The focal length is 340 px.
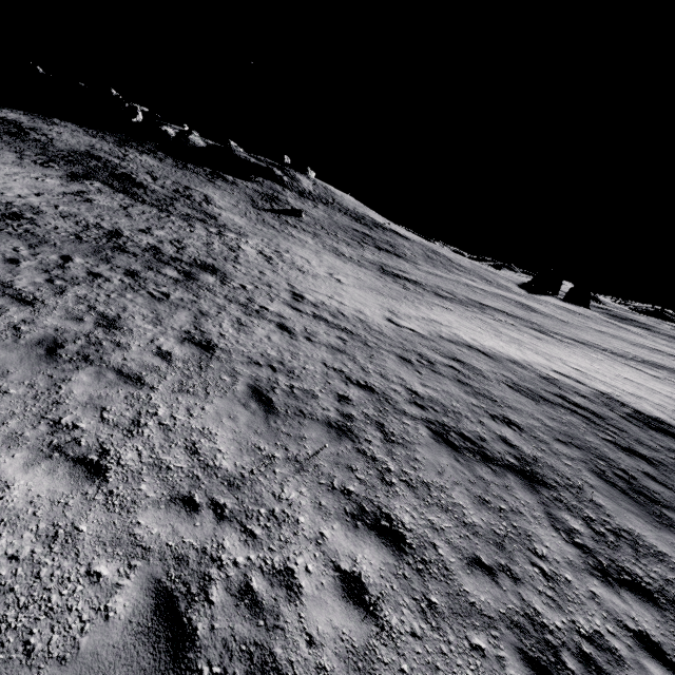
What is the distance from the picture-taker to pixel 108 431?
4.95m

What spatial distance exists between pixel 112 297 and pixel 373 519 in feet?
29.4

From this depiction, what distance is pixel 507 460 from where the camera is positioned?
7.46 m

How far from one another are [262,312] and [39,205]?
1556cm

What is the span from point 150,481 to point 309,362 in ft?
16.7

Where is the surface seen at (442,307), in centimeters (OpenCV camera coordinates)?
(754, -216, 2425)

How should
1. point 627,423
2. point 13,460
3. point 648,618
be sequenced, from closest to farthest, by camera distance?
point 13,460 → point 648,618 → point 627,423

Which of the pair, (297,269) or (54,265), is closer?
(54,265)

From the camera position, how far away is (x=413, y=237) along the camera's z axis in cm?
7250

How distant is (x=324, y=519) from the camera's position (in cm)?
471

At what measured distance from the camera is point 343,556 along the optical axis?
4285 millimetres

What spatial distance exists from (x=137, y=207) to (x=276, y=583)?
27822 mm

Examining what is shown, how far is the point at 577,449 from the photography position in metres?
8.88

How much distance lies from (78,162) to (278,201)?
24527 millimetres

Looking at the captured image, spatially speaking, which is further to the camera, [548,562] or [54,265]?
[54,265]

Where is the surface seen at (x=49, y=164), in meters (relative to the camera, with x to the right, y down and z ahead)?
(-24.24, -14.58, 28.36)

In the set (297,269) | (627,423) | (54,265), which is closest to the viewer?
(54,265)

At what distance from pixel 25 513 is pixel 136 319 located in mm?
5746

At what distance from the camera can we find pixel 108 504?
3.97m

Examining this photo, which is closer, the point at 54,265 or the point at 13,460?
the point at 13,460

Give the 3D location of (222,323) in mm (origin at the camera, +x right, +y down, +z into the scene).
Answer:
(-3387, -418, 9898)

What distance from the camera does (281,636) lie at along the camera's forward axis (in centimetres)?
330

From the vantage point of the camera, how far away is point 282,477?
5.18 meters
